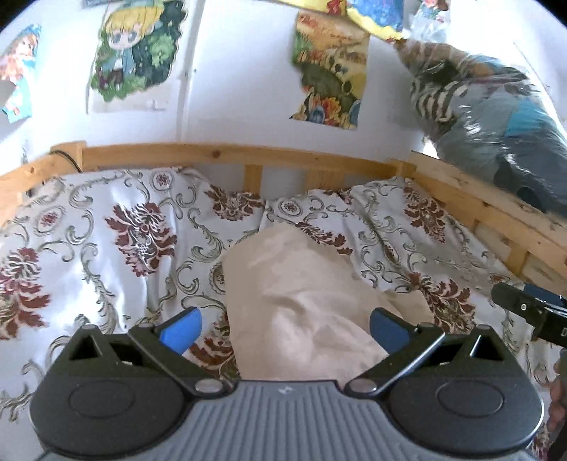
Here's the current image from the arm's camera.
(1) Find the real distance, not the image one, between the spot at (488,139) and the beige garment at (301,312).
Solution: about 62.3 centimetres
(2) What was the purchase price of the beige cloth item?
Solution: The price cannot be determined from the photo.
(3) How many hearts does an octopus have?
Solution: An octopus has three hearts.
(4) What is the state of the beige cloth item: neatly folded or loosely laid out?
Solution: Loosely laid out
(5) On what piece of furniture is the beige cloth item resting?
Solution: Bed
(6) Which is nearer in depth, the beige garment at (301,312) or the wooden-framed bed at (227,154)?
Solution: the beige garment
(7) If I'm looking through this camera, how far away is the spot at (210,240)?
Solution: about 53.9 centimetres
